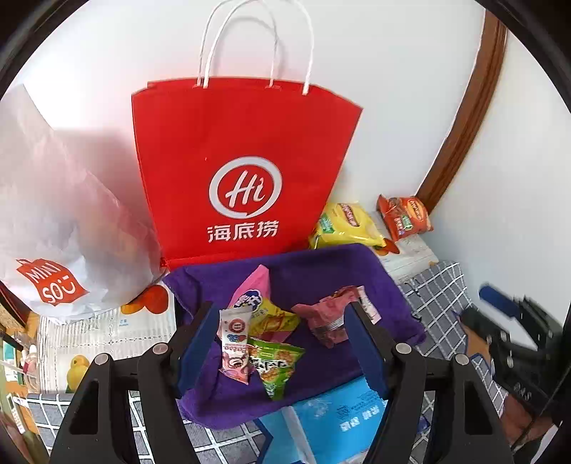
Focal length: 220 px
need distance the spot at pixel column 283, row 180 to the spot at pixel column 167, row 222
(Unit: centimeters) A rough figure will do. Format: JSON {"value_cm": 14}
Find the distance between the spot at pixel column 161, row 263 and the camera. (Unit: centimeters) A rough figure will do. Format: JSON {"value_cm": 31}
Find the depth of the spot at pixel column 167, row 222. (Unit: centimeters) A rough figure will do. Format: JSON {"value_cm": 23}
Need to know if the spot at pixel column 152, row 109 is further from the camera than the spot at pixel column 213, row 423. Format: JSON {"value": false}
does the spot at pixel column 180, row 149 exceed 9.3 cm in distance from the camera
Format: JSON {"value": true}
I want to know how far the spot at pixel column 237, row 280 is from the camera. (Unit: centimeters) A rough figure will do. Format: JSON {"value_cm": 32}
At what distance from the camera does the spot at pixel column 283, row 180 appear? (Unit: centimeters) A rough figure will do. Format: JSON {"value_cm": 25}
